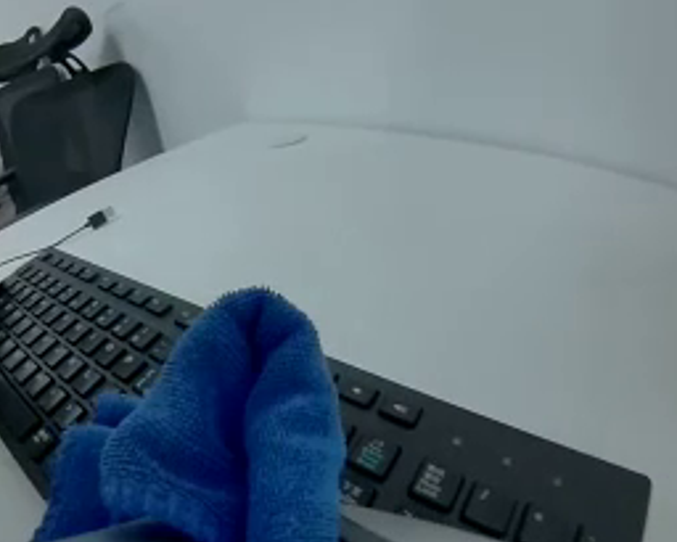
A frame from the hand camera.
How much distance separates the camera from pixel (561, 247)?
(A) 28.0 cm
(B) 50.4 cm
A
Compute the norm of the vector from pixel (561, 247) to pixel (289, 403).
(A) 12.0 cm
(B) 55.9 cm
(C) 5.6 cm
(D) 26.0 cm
D
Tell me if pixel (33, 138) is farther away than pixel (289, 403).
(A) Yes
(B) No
A
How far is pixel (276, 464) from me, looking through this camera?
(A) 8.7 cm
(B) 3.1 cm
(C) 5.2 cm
A
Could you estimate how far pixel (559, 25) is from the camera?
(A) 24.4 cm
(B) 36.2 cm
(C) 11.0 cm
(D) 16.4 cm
B
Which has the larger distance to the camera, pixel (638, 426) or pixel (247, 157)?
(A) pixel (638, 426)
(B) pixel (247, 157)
B
